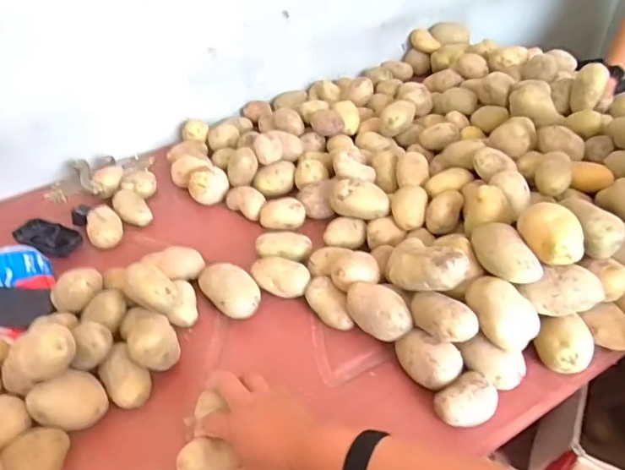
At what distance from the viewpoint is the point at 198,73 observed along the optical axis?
954 millimetres

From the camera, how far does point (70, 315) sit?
64.3 cm

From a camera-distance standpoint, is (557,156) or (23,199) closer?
(557,156)

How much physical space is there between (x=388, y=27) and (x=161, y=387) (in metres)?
0.907

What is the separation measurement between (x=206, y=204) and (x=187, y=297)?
22.1cm

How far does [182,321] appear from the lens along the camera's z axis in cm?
65.4

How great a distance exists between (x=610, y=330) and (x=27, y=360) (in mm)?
650

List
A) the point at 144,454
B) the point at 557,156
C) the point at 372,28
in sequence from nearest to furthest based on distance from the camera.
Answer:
1. the point at 144,454
2. the point at 557,156
3. the point at 372,28

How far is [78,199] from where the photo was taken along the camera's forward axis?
2.774 feet

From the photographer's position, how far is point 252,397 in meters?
0.509

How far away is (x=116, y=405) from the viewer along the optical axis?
22.70 inches

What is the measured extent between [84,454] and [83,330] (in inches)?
5.20

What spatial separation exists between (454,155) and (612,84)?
0.572 m

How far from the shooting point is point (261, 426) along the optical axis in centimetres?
46.9

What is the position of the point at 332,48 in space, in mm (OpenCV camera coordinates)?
(42, -396, 1076)

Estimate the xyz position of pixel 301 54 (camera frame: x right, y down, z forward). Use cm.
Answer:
(-2.3, -37.1, 104.3)

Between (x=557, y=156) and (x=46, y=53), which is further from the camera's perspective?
(x=46, y=53)

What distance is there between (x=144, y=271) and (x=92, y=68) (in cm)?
43.0

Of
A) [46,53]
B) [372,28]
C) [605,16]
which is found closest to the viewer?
[46,53]

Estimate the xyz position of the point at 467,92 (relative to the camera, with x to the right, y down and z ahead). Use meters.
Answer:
(0.282, -0.259, 0.923)

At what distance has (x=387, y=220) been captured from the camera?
0.732 metres

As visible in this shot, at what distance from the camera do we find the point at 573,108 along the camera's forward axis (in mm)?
855
